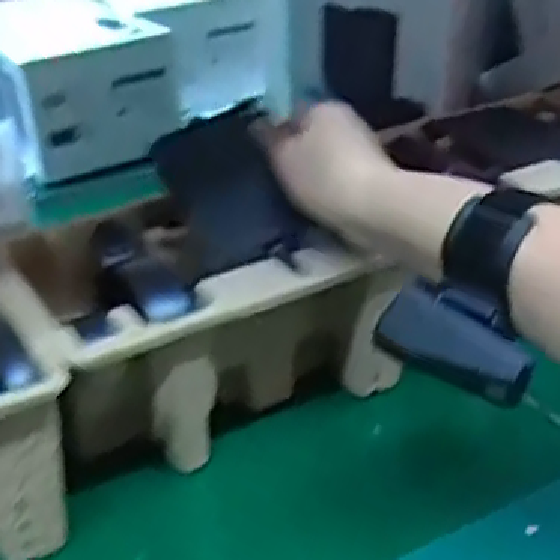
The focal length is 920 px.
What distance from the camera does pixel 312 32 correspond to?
750 mm

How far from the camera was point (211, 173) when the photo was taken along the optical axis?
0.539 meters

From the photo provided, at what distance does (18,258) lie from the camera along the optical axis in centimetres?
53.0

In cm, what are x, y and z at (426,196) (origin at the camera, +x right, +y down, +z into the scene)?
(7.2, -4.1, 45.1)

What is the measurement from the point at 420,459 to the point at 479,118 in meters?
0.277

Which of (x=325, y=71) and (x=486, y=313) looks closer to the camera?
(x=486, y=313)

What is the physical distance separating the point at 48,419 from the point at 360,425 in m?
0.201

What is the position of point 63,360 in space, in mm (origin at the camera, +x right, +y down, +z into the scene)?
(-101, 38, 428)

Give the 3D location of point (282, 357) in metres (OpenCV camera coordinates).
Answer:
(0.001, 0.047, 0.556)

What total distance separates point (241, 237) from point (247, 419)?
118 millimetres

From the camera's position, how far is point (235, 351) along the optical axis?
531mm

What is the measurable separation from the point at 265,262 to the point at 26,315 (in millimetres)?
128

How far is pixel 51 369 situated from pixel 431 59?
1.377 ft

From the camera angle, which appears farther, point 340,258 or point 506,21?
point 506,21

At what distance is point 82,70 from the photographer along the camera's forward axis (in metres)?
0.836

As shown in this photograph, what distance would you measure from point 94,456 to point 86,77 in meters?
0.434

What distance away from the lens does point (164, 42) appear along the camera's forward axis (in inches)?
34.70

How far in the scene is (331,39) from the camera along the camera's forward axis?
722 mm

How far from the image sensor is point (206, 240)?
515mm

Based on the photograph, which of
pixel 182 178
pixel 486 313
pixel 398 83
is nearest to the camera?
pixel 486 313

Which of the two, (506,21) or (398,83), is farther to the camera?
(506,21)

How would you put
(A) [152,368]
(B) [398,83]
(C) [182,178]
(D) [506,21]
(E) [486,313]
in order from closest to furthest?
1. (E) [486,313]
2. (A) [152,368]
3. (C) [182,178]
4. (B) [398,83]
5. (D) [506,21]

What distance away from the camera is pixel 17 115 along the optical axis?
833mm
